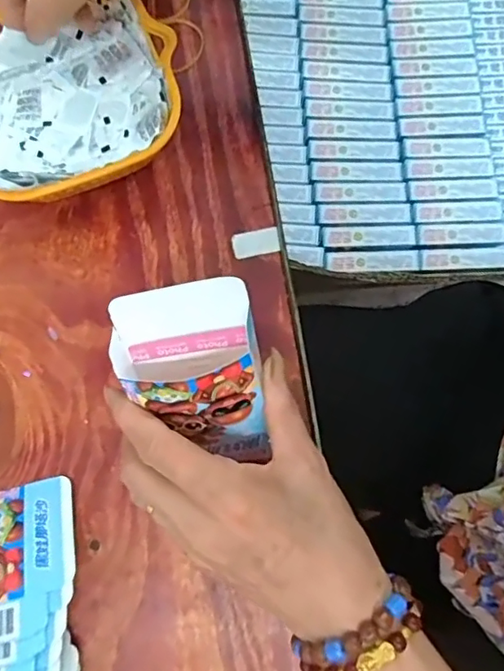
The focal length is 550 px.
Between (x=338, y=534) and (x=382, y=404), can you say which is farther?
(x=382, y=404)

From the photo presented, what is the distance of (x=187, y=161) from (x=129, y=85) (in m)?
0.06

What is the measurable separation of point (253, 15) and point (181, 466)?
514mm

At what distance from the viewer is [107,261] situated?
0.36 meters

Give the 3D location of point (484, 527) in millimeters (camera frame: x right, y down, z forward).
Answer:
(145, 119, 359)

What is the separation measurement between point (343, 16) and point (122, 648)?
1.980 feet

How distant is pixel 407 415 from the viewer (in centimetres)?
52.3

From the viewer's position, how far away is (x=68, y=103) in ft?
1.09

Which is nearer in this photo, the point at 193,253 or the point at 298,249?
the point at 193,253

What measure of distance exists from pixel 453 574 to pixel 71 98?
0.39 meters

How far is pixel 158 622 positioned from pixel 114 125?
0.989 ft

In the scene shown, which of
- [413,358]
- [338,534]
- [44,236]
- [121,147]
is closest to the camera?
[338,534]

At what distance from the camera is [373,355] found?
53.1cm

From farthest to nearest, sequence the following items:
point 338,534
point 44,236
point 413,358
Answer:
point 413,358 → point 44,236 → point 338,534

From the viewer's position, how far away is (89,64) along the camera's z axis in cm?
33.4

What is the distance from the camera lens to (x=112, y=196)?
1.209ft

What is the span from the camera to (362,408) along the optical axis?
532 millimetres

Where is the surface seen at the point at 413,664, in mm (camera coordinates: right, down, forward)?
(69, 142, 249)

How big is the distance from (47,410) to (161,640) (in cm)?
15.4

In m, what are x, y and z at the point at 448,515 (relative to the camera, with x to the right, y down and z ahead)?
(0.126, 0.115, 0.368)

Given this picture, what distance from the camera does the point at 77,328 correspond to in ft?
1.16

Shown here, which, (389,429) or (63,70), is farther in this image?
(389,429)

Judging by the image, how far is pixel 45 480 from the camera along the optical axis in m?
0.34
